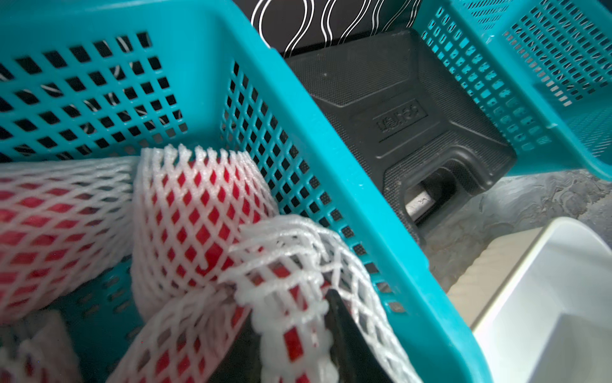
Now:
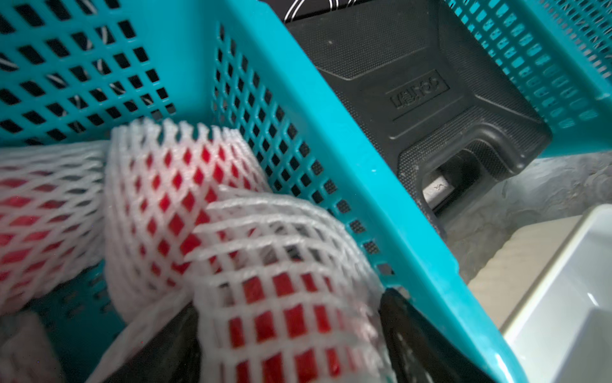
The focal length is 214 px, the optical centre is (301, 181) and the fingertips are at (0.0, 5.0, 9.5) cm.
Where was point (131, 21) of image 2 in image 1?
[159, 57]
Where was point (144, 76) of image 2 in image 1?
[164, 101]
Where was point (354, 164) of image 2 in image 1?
[345, 180]
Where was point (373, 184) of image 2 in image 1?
[361, 197]
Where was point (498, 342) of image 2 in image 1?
[462, 324]
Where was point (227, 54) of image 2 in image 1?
[239, 86]
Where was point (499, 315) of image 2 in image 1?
[472, 313]
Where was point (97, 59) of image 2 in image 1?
[128, 87]
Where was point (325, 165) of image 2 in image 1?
[321, 180]
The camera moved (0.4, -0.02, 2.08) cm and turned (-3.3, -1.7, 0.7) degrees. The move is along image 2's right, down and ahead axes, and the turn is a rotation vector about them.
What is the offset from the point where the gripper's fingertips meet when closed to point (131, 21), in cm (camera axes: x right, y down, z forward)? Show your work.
Same point in image 1: (159, 57)
Lens distortion: small
Without the rotation = (159, 57) rotated by (3.3, 1.7, -0.7) degrees = (162, 44)
Parallax in x = 162 - 131 = 31 px
Pixels from centre = 162 - 301 = -139 px
Depth = (focal length * move right - pixels from centre * move ahead) / parallax = (214 * 0.4 - (-139) * 2.08) / 31 = (85.6 - (-289.12)) / 31 = 374.72 / 31 = 12.1 cm
Right of the camera: about -9.6 cm
Down from the camera: about -8.5 cm
From the fingertips = (right, down, depth) - fingertips = (-9.6, -8.5, 12.1) - (0.0, 5.0, 9.5) = (-9.6, -13.5, 2.6) cm
Would the fingertips close on that exact spot? no
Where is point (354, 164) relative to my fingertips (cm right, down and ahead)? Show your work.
Same point in image 1: (345, 180)
Lens distortion: small
Without the rotation = (345, 180) rotated by (3.3, 1.7, -0.7) degrees = (352, 167)
Parallax in y = 167 - 164 = 3 px, too small to triangulate
Depth: about 8.8 cm
Right of the camera = (x - centre x) * depth / focal length = (354 - 301) * 8.8 / 214 = 2.2 cm
Down from the camera = (y - centre y) * depth / focal length = (164 - 181) * 8.8 / 214 = -0.7 cm
From the fingertips = (right, down, depth) - fingertips = (2.2, -0.7, 8.8) - (0.0, 5.0, 9.5) = (2.2, -5.7, -0.7) cm
Would the fingertips close on that exact spot? no
